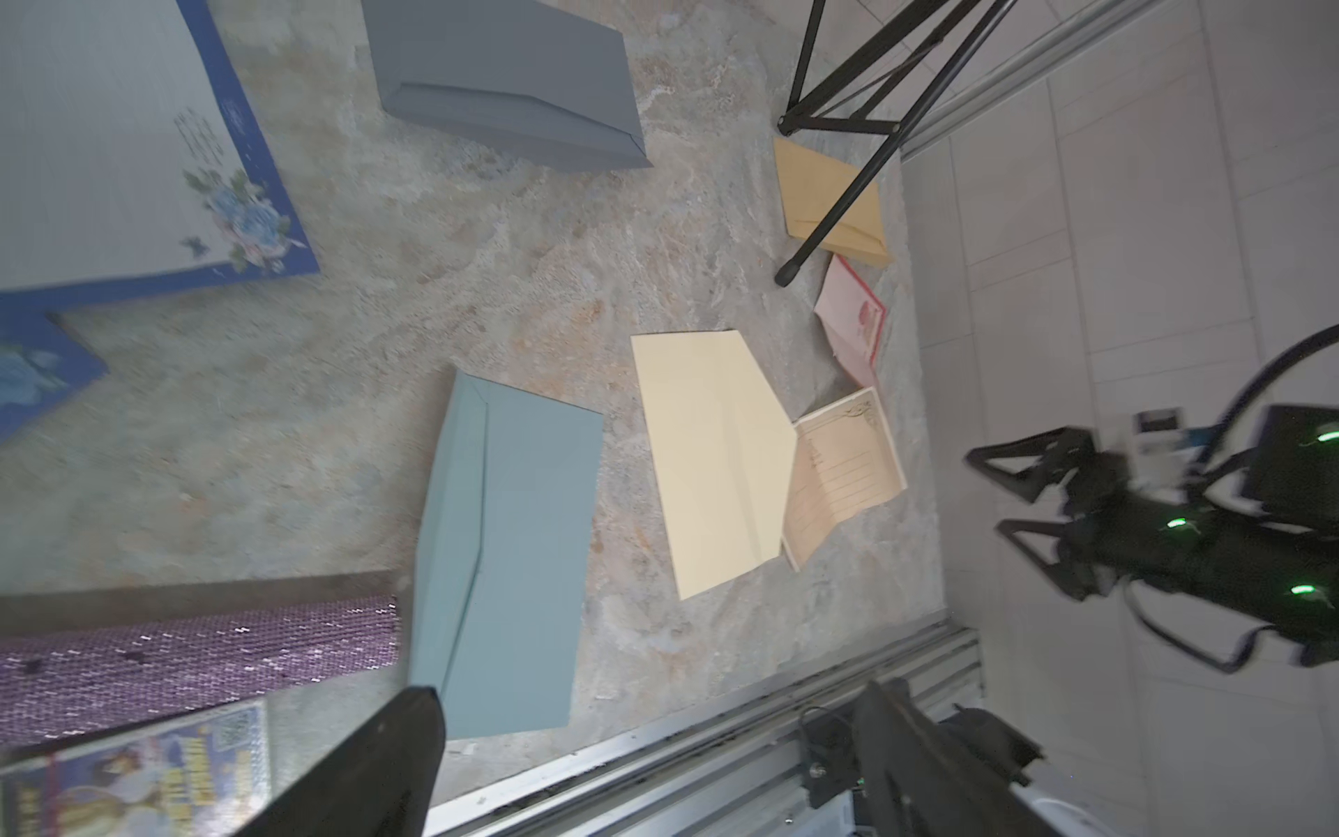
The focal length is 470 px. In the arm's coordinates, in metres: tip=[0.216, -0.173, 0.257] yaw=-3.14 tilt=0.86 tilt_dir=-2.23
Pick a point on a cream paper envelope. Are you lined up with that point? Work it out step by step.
Cream paper envelope: at (718, 425)
Spot straight below the gripper: (423, 585)
Offset right in the picture ≈ 0.248 m
Offset up in the picture ≈ 0.122 m
Picture right, in the arm's axes = (cos(yaw), sin(yaw)) = (cos(-3.14), sin(-3.14)) = (-1.000, -0.002)
Picture up, in the arm's axes = (-sin(yaw), cos(yaw)) = (0.002, -1.000)
Move = offset right × picture right + offset up × picture up = 0.248 × (-1.000, -0.002) + 0.122 × (0.002, -1.000) = (-0.248, -0.122) m
Target = tip + move = (0.216, -0.173) + (-0.248, -0.122) = (-0.032, -0.295) m
Length of the move = √((-0.248)² + (-0.122)²) = 0.276 m
Lined up (within 0.02 m)? 0.276 ≥ 0.02, so no
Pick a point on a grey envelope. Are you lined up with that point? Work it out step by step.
Grey envelope: at (509, 74)
Spot straight below the gripper: (423, 585)
Offset right in the picture ≈ 0.033 m
Offset up in the picture ≈ 0.356 m
Picture right, in the arm's axes = (cos(yaw), sin(yaw)) = (cos(-3.14), sin(-3.14)) = (-1.000, -0.002)
Picture up, in the arm's axes = (-sin(yaw), cos(yaw)) = (0.002, -1.000)
Move = offset right × picture right + offset up × picture up = 0.033 × (-1.000, -0.002) + 0.356 × (0.002, -1.000) = (-0.032, -0.356) m
Target = tip + move = (0.216, -0.173) + (-0.032, -0.356) = (0.184, -0.529) m
Length of the move = √((-0.032)² + (-0.356)²) = 0.357 m
Lined up (within 0.02 m)? 0.357 ≥ 0.02, so no
